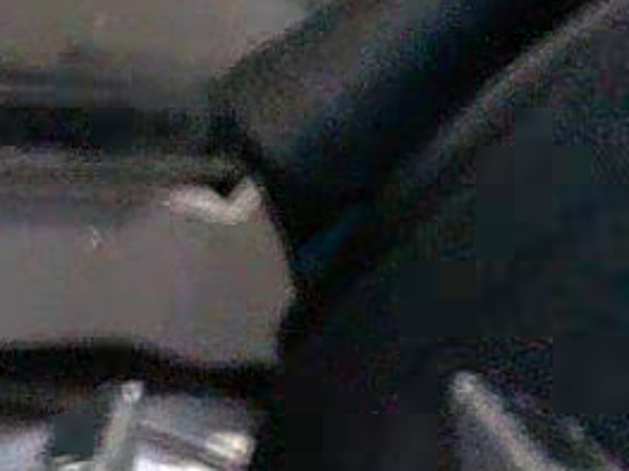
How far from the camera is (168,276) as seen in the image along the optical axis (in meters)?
0.361

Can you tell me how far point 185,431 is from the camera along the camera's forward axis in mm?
403

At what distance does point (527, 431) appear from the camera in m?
0.095

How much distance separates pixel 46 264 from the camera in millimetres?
332

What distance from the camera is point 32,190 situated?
1.033 feet
